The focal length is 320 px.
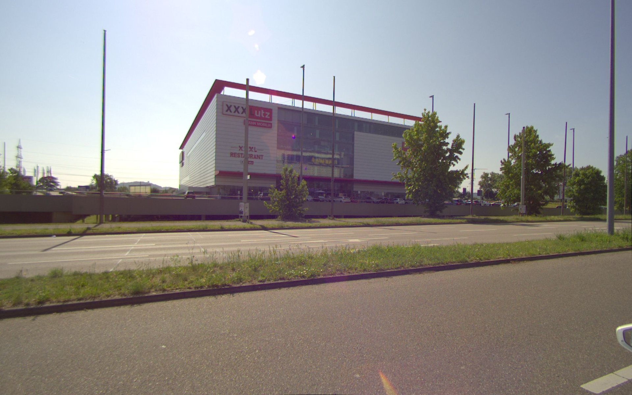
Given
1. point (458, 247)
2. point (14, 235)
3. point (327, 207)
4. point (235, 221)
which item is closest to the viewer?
point (458, 247)

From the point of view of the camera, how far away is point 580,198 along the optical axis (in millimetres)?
45193

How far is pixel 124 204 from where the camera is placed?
80.5 ft

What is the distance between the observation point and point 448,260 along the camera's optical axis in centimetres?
694

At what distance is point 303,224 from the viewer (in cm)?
1987

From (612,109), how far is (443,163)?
58.3 feet

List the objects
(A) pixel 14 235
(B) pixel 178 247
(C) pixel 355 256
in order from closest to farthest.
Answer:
(C) pixel 355 256, (B) pixel 178 247, (A) pixel 14 235

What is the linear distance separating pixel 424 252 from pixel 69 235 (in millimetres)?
15449

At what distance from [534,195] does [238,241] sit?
36.4m

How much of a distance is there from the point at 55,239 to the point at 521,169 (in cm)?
4114

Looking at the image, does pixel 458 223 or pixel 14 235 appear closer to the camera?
pixel 14 235

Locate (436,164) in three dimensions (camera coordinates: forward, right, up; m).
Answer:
(32.04, 11.65, 3.39)

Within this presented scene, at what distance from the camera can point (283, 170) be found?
2619 centimetres

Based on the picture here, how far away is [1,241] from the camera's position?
40.3 feet

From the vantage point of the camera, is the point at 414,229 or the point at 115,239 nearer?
the point at 115,239

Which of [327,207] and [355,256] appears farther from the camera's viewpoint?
[327,207]

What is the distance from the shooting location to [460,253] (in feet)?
24.3

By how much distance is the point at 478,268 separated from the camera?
22.0 ft

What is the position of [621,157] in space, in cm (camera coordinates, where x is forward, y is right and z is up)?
(5135, 4809, 653)

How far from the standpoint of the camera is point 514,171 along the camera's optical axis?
1510 inches

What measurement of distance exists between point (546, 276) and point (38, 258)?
11642 millimetres

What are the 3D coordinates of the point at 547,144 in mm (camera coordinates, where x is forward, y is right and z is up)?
(38517, 27255, 6395)

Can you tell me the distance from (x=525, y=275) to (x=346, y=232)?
958 cm
